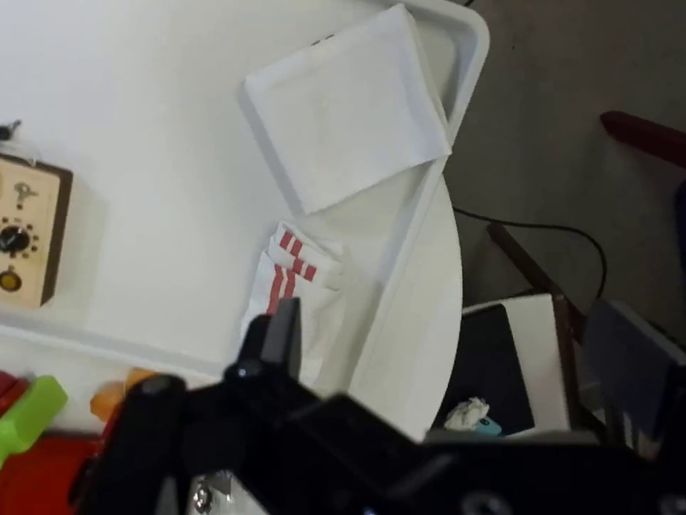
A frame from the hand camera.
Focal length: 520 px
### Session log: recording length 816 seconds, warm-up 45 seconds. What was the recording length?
816 seconds.

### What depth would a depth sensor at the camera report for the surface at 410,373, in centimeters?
62.8

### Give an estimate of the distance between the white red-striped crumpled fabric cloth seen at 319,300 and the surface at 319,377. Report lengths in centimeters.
11.5

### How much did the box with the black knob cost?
The photo can't show its price.

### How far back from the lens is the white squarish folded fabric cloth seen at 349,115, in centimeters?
51.3

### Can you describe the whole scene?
A white tray sits on a pale table and holds a plain white folded cloth, a white cloth with red stripes and part of a box with a knob and switches. Dark gripper parts cover the bottom of the view, with some red, green and orange items at the lower left. A grey floor with a black cable is visible on the right.

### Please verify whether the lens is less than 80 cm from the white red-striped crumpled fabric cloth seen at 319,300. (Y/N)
Y

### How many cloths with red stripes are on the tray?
One.

